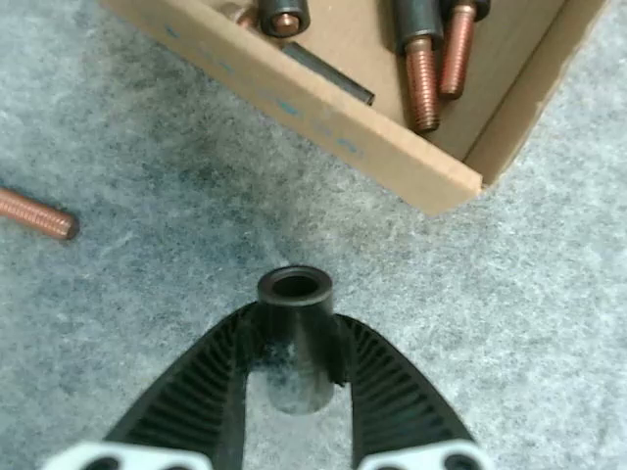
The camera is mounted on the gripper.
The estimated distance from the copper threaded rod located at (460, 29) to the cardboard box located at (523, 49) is 3 cm.
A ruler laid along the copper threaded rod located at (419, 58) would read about 3 cm.
